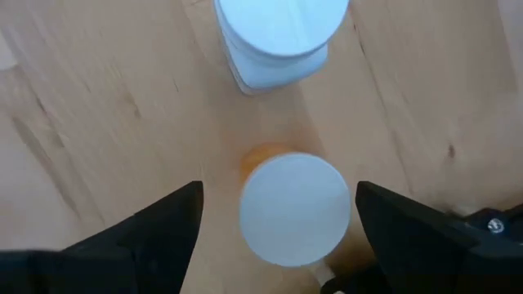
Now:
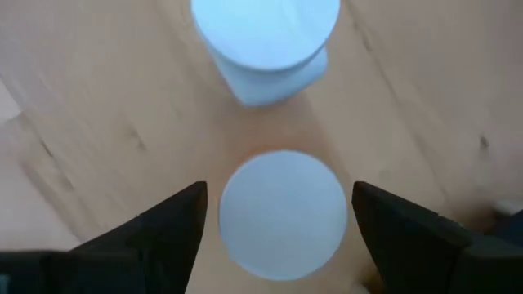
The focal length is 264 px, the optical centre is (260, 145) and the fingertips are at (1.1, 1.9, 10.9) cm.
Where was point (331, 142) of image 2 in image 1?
[319, 134]
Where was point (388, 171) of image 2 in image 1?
[367, 167]
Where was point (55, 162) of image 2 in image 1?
[48, 119]
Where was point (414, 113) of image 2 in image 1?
[396, 116]
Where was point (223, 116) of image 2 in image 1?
[220, 98]
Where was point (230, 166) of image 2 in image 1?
[222, 149]
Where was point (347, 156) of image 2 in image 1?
[332, 148]
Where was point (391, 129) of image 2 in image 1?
[373, 128]
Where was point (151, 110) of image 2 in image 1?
[152, 83]
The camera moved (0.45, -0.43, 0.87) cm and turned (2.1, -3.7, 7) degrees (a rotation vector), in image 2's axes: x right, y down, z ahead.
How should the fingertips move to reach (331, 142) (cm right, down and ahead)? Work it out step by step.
Same point in image 1: (319, 134)
Lens distortion: small
With the camera's turn undone = (319, 134) rotated by (-2.1, 3.7, -7) degrees = (336, 135)
Disparity in y = 135 - 142 = -7 px, too small to triangulate
Estimated depth ≈ 15.3 cm
Right of the camera = (x - centre x) * depth / focal length = (331 - 260) * 15.3 / 264 = 4.1 cm
Down from the camera = (y - centre y) * depth / focal length = (142 - 145) * 15.3 / 264 = -0.2 cm
Offset = (right, down, depth) - fingertips = (4.1, -0.2, 15.3) - (1.1, 1.9, 10.9) = (3.0, -2.1, 4.4) cm
Between the fingers? no
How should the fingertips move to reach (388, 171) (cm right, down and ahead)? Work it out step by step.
Same point in image 1: (367, 167)
Lens distortion: small
With the camera's turn undone = (367, 167) rotated by (-2.1, 3.7, -7) degrees = (390, 163)
Disparity in y = 163 - 171 = -8 px, too small to triangulate
Estimated depth ≈ 15.5 cm
Right of the camera = (x - centre x) * depth / focal length = (388 - 260) * 15.5 / 264 = 7.5 cm
Down from the camera = (y - centre y) * depth / focal length = (171 - 145) * 15.5 / 264 = 1.5 cm
Offset = (right, down, depth) - fingertips = (7.5, 1.5, 15.5) - (1.1, 1.9, 10.9) = (6.4, -0.4, 4.6) cm
Between the fingers? no
